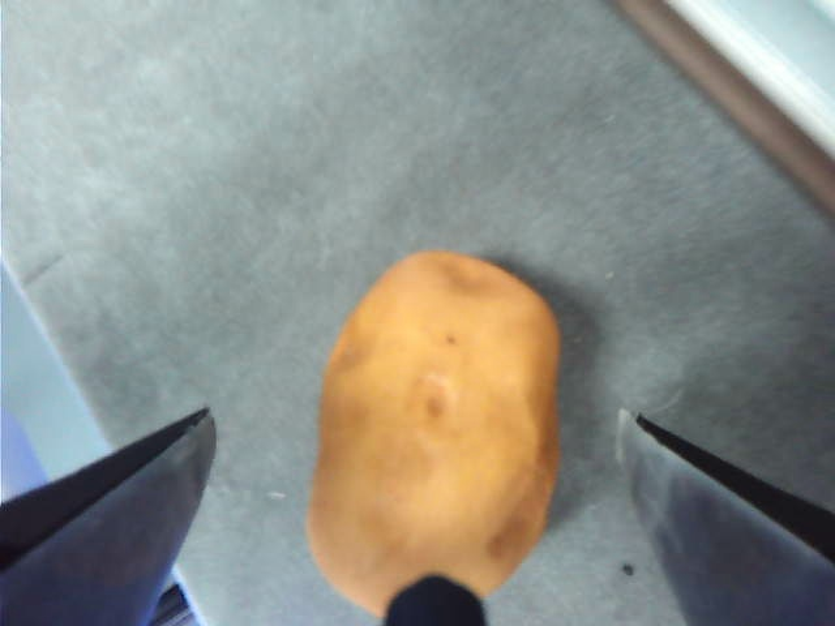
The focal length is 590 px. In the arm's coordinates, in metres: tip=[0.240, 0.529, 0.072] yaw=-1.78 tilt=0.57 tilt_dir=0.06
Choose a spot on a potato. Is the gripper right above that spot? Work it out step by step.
Potato: pixel (436, 475)
Where the gripper would land: (427, 424)
Error right in the image ≈ 0.002 m
Error up in the image ≈ -0.011 m
Image right, in the arm's axes = (cos(yaw), sin(yaw)) = (cos(-1.78), sin(-1.78)) = (-0.208, -0.978)
Image up, in the arm's axes = (-sin(yaw), cos(yaw)) = (0.978, -0.208)
Move = error right × image right + error up × image up = 0.002 × (-0.208, -0.978) + (-0.011) × (0.978, -0.208) = (-0.011, 0.000) m
New position = tip + move = (0.240, 0.529) + (-0.011, 0.000) = (0.229, 0.529) m
Distance to move = √((-0.011)² + 0.000²) = 0.011 m
Lined up (within 0.02 m)? 0.011 < 0.02, so yes
